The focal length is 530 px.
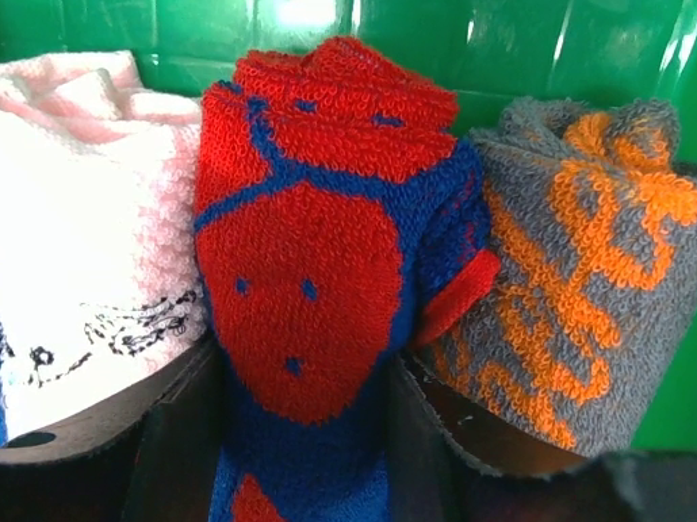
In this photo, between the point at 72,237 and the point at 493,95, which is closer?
the point at 72,237

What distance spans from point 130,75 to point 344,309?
3.37 inches

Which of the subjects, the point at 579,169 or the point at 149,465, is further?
the point at 579,169

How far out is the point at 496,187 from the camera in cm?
11.4

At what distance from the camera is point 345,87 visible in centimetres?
10.2

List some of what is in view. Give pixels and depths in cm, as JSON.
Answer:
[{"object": "green tray", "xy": [504, 22], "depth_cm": 13.4}]

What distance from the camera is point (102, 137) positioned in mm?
109

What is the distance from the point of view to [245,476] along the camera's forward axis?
130 mm

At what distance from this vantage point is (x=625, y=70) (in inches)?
5.40

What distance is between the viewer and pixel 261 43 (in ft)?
0.458

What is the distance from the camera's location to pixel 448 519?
0.066 m

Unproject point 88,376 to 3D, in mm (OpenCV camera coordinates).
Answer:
(-59, 26, 117)

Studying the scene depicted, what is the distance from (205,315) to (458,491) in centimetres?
8.0

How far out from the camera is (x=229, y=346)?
119 millimetres

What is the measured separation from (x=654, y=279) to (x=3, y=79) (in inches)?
5.42

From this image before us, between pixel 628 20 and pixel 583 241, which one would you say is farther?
pixel 628 20

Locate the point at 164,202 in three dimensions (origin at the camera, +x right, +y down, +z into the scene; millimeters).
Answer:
(-38, -12, 109)

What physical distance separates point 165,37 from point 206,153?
56mm
